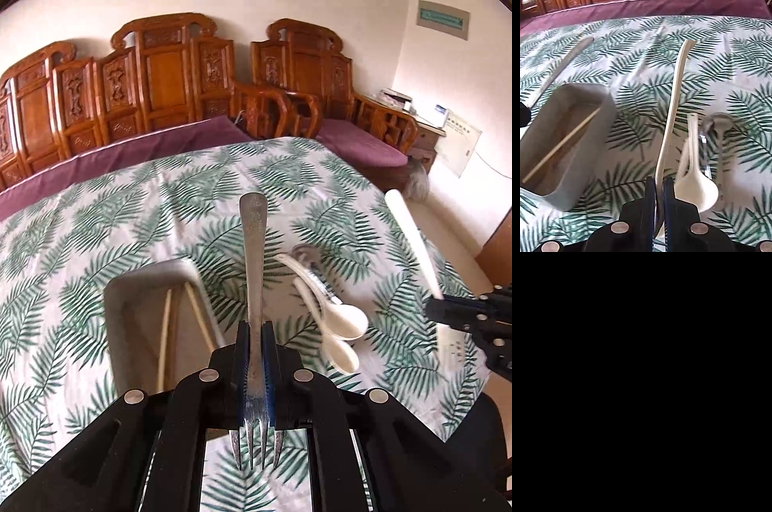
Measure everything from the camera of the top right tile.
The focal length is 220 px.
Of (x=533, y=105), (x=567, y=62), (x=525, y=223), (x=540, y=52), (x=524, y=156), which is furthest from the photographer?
(x=540, y=52)

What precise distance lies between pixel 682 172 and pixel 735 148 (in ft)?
0.286

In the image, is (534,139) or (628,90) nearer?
(534,139)

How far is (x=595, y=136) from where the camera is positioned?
12.73 inches

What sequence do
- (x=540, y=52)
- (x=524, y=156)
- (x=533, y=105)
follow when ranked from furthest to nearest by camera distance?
1. (x=540, y=52)
2. (x=533, y=105)
3. (x=524, y=156)

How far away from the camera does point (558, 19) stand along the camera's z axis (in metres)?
1.224

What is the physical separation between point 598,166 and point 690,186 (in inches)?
5.50

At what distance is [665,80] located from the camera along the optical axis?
42.7cm

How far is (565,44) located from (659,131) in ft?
1.617

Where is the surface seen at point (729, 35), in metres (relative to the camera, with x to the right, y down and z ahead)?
(0.211, -0.233, 0.508)

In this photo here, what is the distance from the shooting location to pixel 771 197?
242mm

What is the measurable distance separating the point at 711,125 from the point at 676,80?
0.196 meters

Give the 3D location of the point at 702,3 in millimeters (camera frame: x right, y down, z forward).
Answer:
(273, -609, 956)

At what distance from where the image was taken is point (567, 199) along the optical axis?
271 mm

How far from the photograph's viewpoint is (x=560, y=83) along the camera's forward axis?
49.9 cm

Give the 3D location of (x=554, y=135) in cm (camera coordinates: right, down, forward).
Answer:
(-17.0, 1.7, 38.5)

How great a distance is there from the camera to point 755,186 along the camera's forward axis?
25.8 cm

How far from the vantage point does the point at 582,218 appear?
27.6 centimetres

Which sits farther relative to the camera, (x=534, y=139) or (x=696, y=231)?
(x=534, y=139)

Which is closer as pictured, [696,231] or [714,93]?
[696,231]

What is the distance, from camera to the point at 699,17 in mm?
603

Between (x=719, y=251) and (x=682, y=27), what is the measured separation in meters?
0.599

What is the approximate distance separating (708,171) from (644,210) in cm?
20.8
